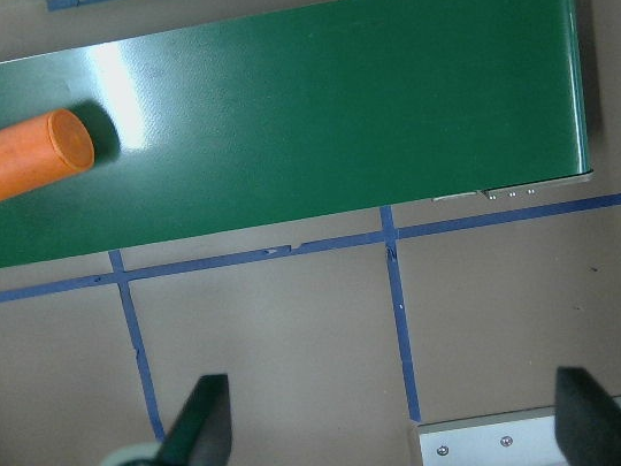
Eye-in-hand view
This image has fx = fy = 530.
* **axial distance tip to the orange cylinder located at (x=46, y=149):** 0.209 meters
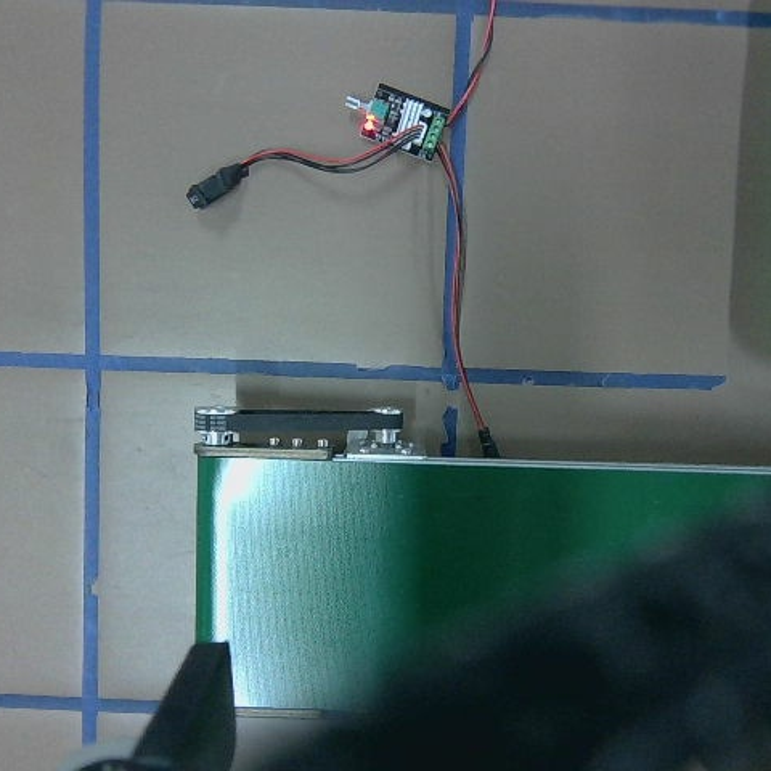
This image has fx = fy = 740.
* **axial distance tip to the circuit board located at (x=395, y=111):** 0.345 meters
